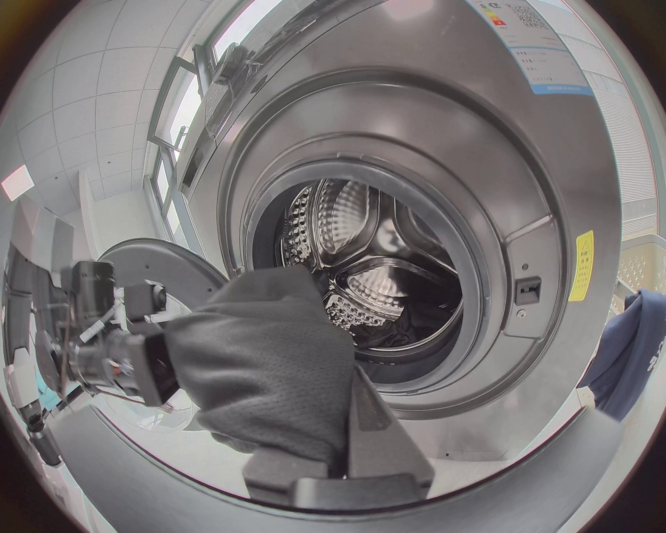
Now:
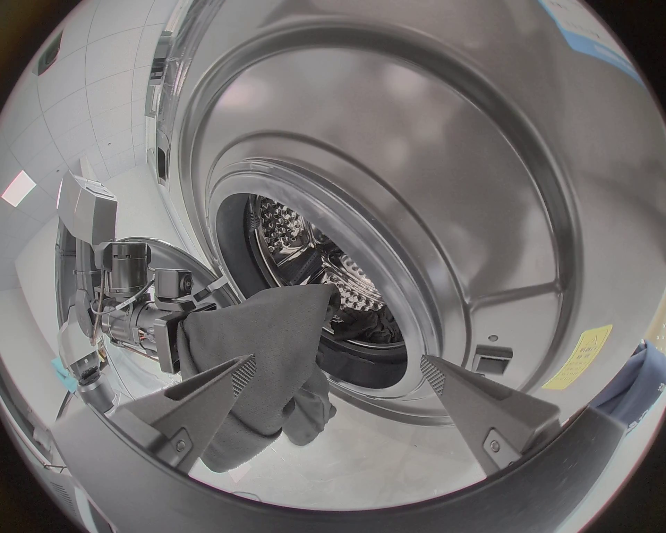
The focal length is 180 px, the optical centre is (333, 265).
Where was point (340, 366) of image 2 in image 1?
[368, 373]
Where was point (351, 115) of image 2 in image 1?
[432, 128]
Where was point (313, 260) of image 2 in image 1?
[322, 280]
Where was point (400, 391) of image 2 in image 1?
[448, 366]
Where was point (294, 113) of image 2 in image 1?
[391, 123]
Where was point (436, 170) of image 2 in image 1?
[477, 159]
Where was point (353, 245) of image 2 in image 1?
[429, 207]
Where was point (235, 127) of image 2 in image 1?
[326, 126]
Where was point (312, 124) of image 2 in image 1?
[403, 130]
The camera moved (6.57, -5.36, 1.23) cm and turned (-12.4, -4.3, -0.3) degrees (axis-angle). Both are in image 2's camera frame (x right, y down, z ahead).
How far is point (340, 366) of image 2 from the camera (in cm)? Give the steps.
Same point in image 1: (368, 373)
Lens distortion: too large to triangulate
Depth by eye ~ 27.9 cm
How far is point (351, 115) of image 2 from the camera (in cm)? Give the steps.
Same point in image 1: (432, 128)
Lens distortion: too large to triangulate
Depth by eye ~ 5.3 cm
